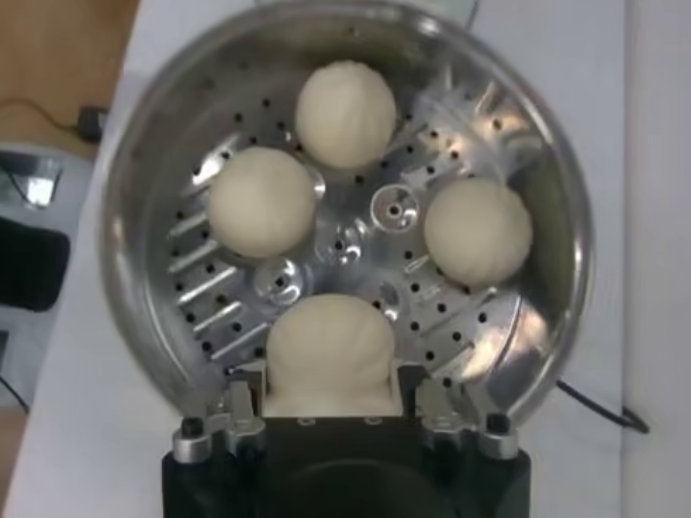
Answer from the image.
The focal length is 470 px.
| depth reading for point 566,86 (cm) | 57.7 |
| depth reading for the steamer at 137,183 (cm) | 29.6 |
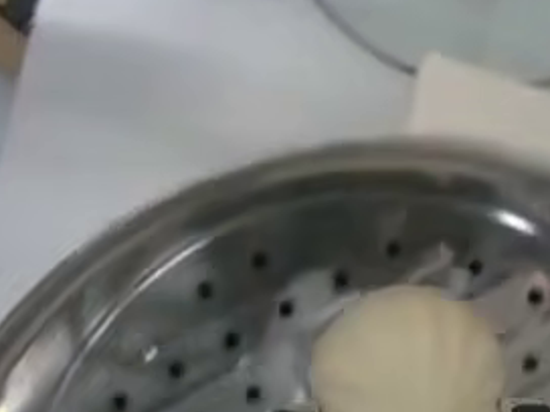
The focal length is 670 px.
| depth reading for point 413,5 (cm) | 43.4 |
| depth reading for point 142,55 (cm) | 45.4 |
